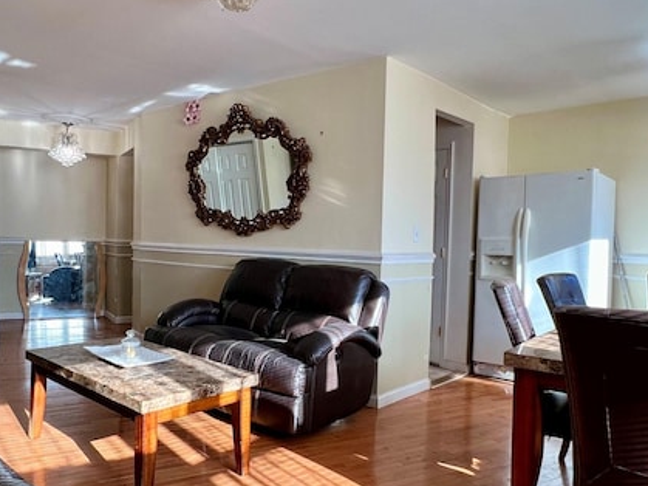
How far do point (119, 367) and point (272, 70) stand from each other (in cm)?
261

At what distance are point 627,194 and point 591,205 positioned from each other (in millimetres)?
730

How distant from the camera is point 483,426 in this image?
3774 millimetres

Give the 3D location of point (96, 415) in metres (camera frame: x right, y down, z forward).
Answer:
(-1.43, 1.09, 3.56)

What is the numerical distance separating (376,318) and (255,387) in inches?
36.9

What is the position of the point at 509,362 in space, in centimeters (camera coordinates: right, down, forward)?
(67, 44, 222)

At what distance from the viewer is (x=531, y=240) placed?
4955mm

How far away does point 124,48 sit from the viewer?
13.2 ft

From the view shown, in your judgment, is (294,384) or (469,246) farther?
(469,246)

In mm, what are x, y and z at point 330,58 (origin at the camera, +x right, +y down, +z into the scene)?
(30, -1252, 4196)

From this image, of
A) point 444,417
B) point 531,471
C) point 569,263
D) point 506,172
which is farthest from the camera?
point 506,172

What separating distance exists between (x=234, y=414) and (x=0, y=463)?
1.24m

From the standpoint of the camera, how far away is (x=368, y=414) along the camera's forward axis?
12.9ft

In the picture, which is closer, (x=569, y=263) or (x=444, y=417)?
(x=444, y=417)

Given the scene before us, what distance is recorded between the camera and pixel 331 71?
4443mm

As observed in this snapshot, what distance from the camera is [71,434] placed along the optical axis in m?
3.20

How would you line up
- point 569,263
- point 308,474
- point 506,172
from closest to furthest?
1. point 308,474
2. point 569,263
3. point 506,172

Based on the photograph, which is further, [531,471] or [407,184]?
[407,184]

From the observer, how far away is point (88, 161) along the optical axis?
313 inches

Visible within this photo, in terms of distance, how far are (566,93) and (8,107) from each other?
5.24 meters

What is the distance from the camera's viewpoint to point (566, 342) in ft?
6.05

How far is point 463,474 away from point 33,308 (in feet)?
22.0

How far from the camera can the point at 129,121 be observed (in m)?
6.60
